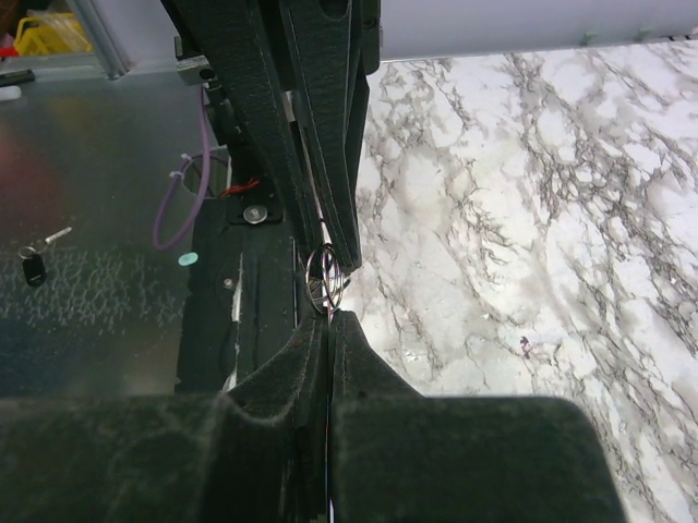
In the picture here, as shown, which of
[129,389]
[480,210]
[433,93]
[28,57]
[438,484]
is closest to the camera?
[438,484]

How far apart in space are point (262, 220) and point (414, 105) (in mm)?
309

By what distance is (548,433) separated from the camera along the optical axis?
0.031 metres

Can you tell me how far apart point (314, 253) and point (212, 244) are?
0.421 meters

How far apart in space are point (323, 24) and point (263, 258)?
0.423m

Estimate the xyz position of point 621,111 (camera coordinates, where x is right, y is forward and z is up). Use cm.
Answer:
(40.6, 63.8, 23.1)

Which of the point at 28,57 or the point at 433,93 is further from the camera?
the point at 28,57

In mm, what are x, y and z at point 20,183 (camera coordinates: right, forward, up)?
(-470, 597, 115)

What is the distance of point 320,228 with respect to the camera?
0.136m

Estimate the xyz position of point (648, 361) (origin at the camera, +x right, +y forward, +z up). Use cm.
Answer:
(30.2, 43.1, -9.9)

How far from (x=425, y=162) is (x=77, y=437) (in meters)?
0.594

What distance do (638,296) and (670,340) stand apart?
54 millimetres

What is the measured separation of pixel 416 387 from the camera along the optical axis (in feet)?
1.396

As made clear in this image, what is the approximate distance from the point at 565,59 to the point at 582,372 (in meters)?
0.553

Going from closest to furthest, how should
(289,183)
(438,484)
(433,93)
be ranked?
(438,484) → (289,183) → (433,93)

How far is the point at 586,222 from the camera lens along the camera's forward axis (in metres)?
0.528

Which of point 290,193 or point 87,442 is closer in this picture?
point 87,442

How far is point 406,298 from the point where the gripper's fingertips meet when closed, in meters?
0.338

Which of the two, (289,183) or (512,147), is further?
(512,147)

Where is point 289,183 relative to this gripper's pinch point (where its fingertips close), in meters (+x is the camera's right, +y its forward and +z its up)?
(-0.013, -0.022, 0.044)

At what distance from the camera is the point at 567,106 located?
0.648 metres

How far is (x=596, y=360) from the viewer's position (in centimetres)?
43.4

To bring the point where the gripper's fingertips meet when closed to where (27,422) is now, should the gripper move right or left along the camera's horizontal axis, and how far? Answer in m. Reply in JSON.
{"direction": "left", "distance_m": 0.019}

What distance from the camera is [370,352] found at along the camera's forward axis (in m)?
0.101

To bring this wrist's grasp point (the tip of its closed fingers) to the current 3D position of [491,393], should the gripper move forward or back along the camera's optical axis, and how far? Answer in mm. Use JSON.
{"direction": "forward", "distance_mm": 270}

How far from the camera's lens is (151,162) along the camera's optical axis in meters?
0.609

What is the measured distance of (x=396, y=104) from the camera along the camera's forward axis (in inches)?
26.12
